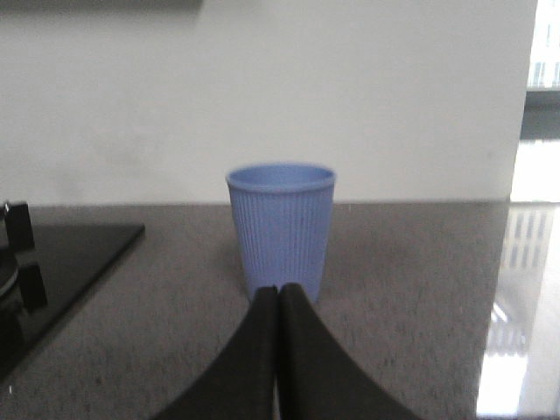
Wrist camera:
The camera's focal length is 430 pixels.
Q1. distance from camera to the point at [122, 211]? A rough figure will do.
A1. ~22 in

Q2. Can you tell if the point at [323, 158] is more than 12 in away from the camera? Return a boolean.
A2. true

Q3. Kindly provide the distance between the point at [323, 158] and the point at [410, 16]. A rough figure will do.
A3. ~8 in

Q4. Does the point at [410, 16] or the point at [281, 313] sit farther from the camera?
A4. the point at [410, 16]

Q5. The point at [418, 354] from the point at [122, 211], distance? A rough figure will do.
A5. ~16 in

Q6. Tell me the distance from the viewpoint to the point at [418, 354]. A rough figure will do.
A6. ~11 in

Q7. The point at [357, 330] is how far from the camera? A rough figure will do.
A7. ~12 in

